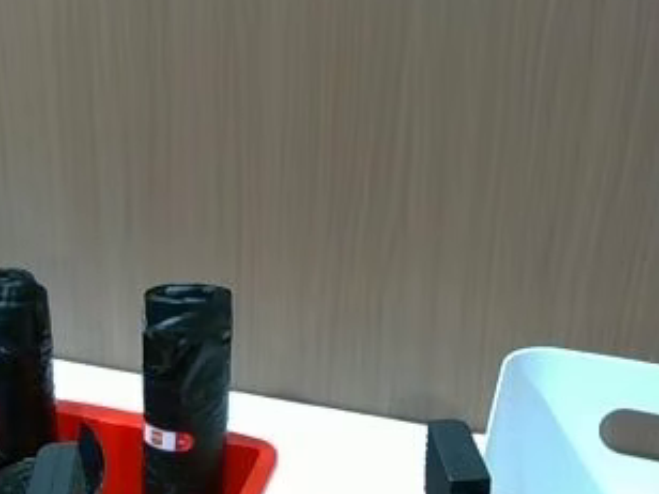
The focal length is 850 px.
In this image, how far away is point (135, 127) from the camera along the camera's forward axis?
1.980 ft

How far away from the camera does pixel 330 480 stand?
22.56 inches

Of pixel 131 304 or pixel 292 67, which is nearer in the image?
pixel 292 67

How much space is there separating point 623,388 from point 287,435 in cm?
23.5

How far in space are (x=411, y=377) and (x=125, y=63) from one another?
0.309 metres

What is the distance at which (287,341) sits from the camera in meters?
0.642

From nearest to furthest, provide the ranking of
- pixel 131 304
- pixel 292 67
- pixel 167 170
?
pixel 292 67
pixel 167 170
pixel 131 304

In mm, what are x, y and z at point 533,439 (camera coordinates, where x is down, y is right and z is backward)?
(112, 118, -518)

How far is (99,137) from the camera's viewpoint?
0.612m

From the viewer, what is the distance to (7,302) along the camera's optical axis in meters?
0.435

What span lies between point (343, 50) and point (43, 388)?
0.933 feet

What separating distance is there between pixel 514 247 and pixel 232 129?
0.209 meters

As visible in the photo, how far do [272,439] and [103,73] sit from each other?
0.953 ft

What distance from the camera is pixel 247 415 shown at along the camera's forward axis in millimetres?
637

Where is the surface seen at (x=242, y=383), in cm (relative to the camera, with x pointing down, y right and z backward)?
(10.7, -6.9, -66.4)

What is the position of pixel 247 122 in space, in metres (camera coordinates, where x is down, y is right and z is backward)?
(-0.087, -0.058, -0.586)

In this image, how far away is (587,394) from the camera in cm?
50.6

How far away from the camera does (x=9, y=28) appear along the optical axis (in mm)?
595

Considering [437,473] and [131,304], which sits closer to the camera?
[437,473]

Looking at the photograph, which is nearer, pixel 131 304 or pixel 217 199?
pixel 217 199

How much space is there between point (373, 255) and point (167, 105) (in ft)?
0.594

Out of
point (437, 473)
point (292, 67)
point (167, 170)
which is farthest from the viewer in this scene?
point (167, 170)

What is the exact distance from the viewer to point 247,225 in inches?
24.18
